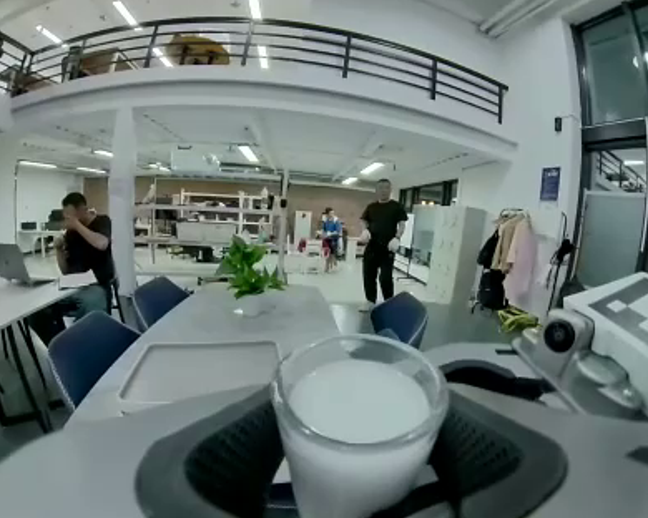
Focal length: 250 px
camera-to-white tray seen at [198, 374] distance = 2.0ft
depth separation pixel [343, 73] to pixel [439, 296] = 4.9ft
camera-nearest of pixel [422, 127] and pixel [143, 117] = pixel [422, 127]
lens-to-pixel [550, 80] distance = 7.4ft
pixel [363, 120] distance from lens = 9.5ft
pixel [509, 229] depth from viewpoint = 9.0ft
